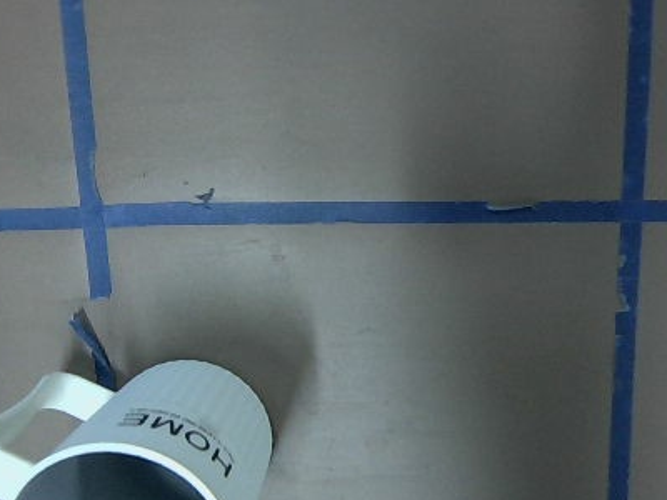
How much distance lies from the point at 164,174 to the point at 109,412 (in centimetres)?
10.6

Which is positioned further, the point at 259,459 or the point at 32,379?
the point at 32,379

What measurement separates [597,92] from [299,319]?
6.47 inches

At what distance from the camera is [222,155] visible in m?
0.342

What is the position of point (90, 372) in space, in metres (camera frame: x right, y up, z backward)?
(-0.111, -0.057, -0.367)

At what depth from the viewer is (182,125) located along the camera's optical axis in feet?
1.120

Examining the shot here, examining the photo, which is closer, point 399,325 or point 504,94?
point 504,94

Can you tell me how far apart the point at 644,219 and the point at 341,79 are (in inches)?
5.74

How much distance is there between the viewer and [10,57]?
34.2 cm

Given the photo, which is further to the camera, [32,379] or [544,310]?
[32,379]

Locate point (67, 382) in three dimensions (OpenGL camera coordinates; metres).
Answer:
(-0.117, -0.059, -0.354)

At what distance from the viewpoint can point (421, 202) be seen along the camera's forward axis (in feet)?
1.109

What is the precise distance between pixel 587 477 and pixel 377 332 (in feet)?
0.402

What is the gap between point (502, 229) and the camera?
337 millimetres

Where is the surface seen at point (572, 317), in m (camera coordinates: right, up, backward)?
(0.108, -0.031, -0.341)

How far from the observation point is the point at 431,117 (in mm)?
331

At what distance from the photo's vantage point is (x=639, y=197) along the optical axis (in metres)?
0.329

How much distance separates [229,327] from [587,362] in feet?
0.540

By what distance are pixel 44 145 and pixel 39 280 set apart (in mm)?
60

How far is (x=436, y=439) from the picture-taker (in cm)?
35.8

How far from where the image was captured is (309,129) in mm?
336
